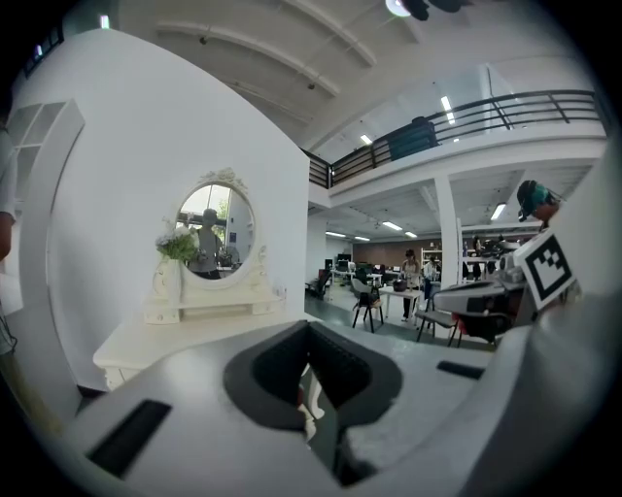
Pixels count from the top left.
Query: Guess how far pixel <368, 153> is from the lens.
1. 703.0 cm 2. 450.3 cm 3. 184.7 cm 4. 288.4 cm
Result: 4
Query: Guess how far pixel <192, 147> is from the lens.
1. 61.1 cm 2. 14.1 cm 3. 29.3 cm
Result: 1
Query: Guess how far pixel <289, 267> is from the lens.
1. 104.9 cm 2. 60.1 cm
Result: 1
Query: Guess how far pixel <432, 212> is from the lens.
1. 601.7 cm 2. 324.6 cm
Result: 2
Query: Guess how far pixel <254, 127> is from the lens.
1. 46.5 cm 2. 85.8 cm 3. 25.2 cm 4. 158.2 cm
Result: 2
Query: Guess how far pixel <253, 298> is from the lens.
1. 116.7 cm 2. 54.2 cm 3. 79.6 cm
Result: 3
